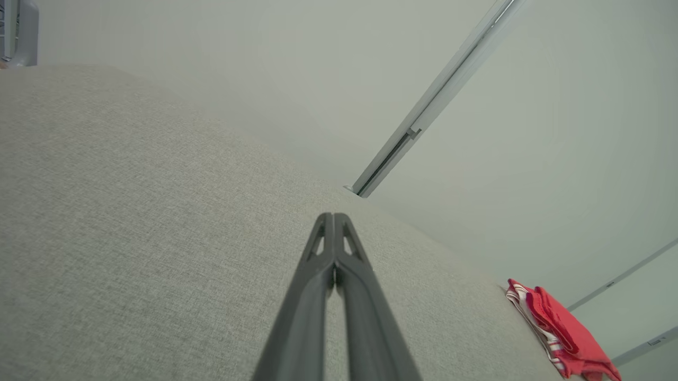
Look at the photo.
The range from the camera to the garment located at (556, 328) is 0.445 metres.
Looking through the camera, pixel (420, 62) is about 0.636 metres away.
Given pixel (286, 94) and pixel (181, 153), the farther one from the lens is pixel (286, 94).
